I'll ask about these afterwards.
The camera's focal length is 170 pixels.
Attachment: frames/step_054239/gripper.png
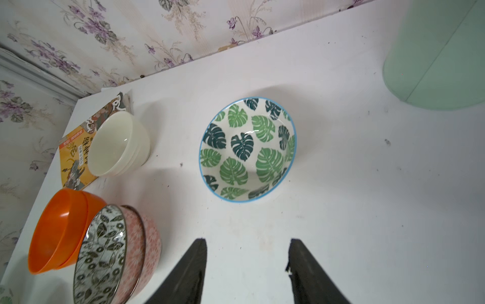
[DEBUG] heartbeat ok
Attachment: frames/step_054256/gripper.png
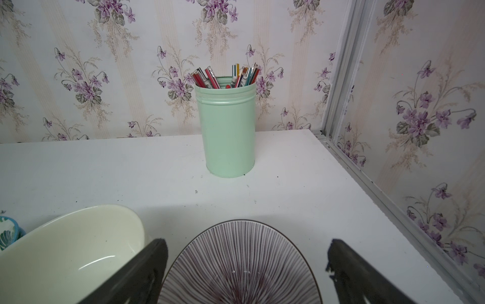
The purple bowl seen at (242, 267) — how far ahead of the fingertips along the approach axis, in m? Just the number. 0.039
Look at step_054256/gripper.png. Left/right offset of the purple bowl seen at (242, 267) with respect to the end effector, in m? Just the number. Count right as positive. -0.003
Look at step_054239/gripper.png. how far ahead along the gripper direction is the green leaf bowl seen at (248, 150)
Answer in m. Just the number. 0.160
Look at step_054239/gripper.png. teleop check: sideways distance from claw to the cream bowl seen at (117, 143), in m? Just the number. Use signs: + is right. -0.260
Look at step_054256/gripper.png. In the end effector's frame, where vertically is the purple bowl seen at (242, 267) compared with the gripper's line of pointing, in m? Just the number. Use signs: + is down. 0.082
